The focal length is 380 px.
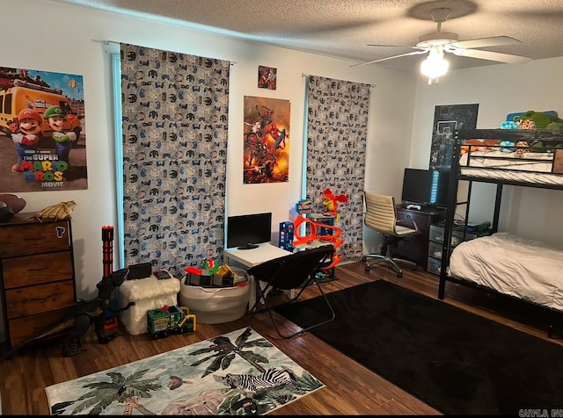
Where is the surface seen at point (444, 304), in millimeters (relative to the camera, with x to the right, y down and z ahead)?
(1677, 981, 3955)

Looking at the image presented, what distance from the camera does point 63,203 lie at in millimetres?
2869

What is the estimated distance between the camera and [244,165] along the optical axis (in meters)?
4.04

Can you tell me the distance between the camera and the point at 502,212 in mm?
4641

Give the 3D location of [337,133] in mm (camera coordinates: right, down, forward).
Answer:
(681, -928, 4695)

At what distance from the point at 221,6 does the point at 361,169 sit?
2.85 meters

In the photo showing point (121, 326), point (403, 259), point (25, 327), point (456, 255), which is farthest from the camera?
point (403, 259)

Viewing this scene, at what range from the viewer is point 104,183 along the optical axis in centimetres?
329

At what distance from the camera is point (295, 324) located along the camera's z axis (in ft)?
11.2

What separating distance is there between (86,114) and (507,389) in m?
3.72

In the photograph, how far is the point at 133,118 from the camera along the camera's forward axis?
3.26 meters

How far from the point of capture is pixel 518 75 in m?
4.41

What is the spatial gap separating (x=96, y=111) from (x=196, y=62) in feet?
3.19

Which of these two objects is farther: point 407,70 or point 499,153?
point 407,70

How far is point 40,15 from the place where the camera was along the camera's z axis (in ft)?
9.41

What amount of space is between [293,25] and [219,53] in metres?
0.85

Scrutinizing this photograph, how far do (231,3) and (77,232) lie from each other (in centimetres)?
220

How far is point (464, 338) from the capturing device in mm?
3256

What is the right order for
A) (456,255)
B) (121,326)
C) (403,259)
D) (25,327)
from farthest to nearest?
(403,259) > (456,255) > (121,326) > (25,327)

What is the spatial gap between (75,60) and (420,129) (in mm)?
4342

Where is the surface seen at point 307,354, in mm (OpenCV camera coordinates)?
(199, 1115, 2947)

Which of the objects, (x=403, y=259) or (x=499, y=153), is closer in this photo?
(x=499, y=153)

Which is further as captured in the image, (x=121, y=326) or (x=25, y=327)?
(x=121, y=326)
